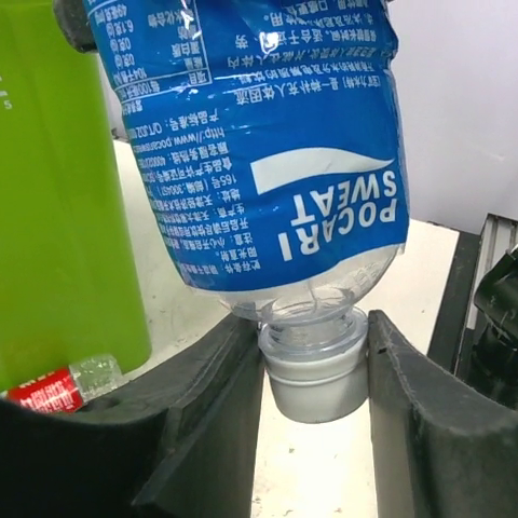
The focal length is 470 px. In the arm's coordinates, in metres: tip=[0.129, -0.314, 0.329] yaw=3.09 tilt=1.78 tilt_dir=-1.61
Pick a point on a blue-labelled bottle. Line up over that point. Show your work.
Blue-labelled bottle: at (275, 162)
Spot straight below the gripper: (313, 317)
Error right in the image ≈ -0.010 m
Error up in the image ≈ -0.024 m (measured parallel to the ground, though from here the point appears above the landing spot)
Image right, in the arm's axes = (cos(yaw), sin(yaw)) = (cos(3.09), sin(3.09)) = (-0.999, 0.052)
Image up, in the arm's axes = (-sin(yaw), cos(yaw)) = (-0.052, -0.999)
Move = error right × image right + error up × image up = -0.010 × (-0.999, 0.052) + (-0.024) × (-0.052, -0.999) = (0.011, 0.023) m
Target = tip + move = (0.129, -0.314) + (0.011, 0.023) = (0.140, -0.291) m
Distance to move = √(0.011² + 0.023²) = 0.025 m
Lined up to begin with (within 0.02 m)? 0.025 ≥ 0.02, so no
